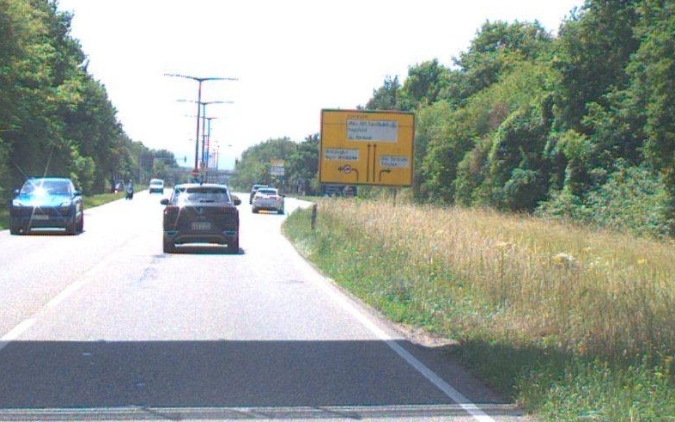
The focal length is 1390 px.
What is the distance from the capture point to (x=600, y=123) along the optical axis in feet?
226

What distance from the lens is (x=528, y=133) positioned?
256 feet

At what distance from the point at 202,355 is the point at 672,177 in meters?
41.4

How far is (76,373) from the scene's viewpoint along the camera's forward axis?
11031 mm

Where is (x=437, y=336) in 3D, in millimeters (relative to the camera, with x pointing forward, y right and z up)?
(15045, 1066, -1283)

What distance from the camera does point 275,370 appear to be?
11540mm

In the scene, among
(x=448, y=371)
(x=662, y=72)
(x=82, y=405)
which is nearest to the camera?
(x=82, y=405)

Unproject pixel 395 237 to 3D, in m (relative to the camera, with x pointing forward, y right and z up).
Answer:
(29.31, 1.21, -0.53)

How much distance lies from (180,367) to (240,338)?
2.43m

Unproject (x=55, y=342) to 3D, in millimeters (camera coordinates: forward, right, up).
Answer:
(13185, -2710, -1204)

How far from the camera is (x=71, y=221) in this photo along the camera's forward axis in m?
41.7

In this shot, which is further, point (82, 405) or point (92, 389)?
point (92, 389)

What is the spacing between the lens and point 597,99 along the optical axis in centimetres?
7299

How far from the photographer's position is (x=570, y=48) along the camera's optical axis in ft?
239

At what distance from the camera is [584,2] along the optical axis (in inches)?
2818

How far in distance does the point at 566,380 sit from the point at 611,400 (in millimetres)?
1359

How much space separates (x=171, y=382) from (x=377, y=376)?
1.73m

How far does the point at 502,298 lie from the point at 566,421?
8.91 m

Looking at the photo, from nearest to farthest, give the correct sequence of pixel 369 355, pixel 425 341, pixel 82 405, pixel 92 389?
pixel 82 405
pixel 92 389
pixel 369 355
pixel 425 341

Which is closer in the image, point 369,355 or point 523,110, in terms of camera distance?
point 369,355

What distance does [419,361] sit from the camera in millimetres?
12374

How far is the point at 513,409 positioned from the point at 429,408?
0.60m

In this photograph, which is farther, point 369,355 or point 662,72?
point 662,72
